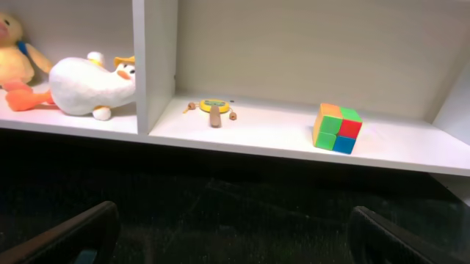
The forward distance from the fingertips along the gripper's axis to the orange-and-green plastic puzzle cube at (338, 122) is 9 in.
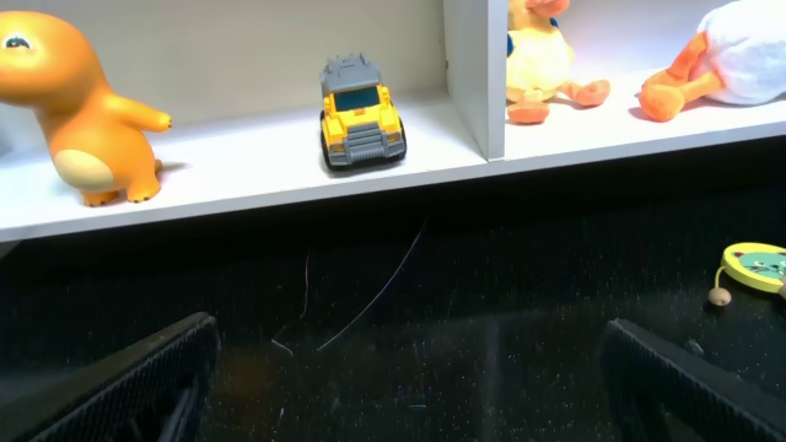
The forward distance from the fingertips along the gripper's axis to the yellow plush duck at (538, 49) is 12 in.
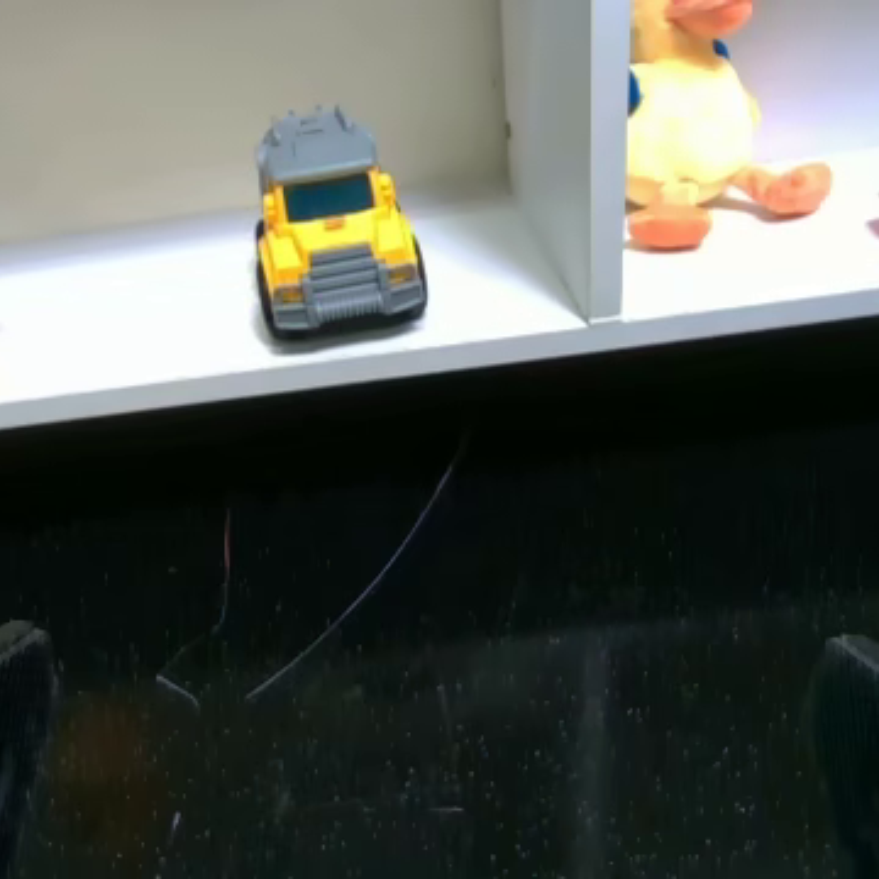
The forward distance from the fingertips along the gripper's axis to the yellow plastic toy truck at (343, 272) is 8 in.
